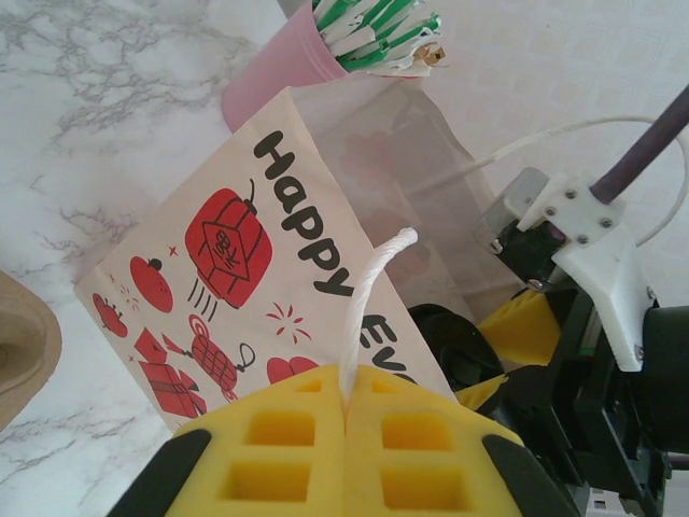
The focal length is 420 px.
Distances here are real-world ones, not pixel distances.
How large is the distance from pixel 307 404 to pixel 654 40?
0.587 metres

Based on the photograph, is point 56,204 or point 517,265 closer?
point 517,265

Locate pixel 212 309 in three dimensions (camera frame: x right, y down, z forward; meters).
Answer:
(-0.067, 0.027, 0.215)

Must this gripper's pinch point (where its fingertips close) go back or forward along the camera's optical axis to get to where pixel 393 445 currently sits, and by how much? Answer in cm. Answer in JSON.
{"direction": "back", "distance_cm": 2.3}

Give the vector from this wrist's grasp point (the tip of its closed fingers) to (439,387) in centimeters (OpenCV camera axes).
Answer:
(3.4, 1.8, 5.7)

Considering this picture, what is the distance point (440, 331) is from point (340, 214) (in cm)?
12.5

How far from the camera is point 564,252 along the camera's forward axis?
148 mm

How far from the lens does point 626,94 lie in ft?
1.616

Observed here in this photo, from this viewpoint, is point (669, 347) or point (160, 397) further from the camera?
point (160, 397)

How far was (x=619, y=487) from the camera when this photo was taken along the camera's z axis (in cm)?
14.8

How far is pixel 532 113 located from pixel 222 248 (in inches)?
20.10

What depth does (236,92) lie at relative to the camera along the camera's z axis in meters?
0.456

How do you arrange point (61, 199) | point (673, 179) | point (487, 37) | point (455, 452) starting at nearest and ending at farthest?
1. point (455, 452)
2. point (61, 199)
3. point (673, 179)
4. point (487, 37)

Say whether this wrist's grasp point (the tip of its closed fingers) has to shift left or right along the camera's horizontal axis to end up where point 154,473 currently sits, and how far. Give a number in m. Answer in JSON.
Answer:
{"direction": "left", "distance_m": 0.025}

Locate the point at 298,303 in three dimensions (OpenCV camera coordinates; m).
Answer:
(-0.018, 0.019, 0.176)

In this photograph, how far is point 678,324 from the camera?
0.154 m

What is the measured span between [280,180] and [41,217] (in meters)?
0.256

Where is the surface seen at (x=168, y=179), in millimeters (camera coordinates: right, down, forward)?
(-165, -73, 397)

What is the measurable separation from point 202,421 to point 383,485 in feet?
0.101

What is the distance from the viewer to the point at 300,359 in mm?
189

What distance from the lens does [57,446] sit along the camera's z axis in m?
0.277

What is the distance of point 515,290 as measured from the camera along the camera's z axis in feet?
0.831

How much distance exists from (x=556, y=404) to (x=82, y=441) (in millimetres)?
300

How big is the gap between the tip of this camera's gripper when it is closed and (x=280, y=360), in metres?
0.108

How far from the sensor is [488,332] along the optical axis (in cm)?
26.1

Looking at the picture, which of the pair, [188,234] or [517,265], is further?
[188,234]

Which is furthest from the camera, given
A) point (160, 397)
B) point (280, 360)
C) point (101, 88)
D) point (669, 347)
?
point (101, 88)
